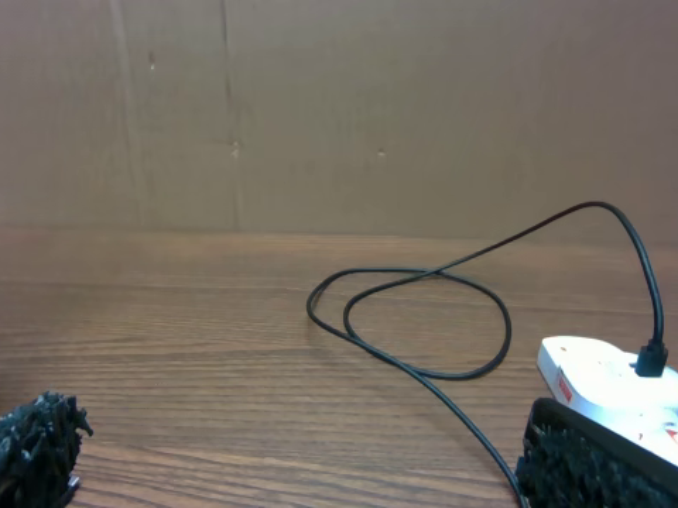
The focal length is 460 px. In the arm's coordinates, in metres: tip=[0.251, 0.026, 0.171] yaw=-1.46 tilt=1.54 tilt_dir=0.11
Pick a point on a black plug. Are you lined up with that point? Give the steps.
Black plug: pixel (653, 353)
Where the gripper would land if lowered straight down: below the image
Error right in the image ~ 0.210 m
Error up in the image ~ 0.154 m
Image right, in the arm's axes = (cos(yaw), sin(yaw)) = (cos(-1.46), sin(-1.46)) = (0.111, -0.994)
Image up, in the arm's axes = (-sin(yaw), cos(yaw)) = (0.994, 0.111)
Move = error right * image right + error up * image up = 0.210 * (0.111, -0.994) + 0.154 * (0.994, 0.111) = (0.176, -0.192) m
Goal = tip + move = (0.251, 0.026) + (0.176, -0.192) = (0.427, -0.166) m
Distance to move = sqrt(0.176**2 + (-0.192)**2) = 0.260 m
Lined up (within 0.02 m)? 0.260 >= 0.02, so no
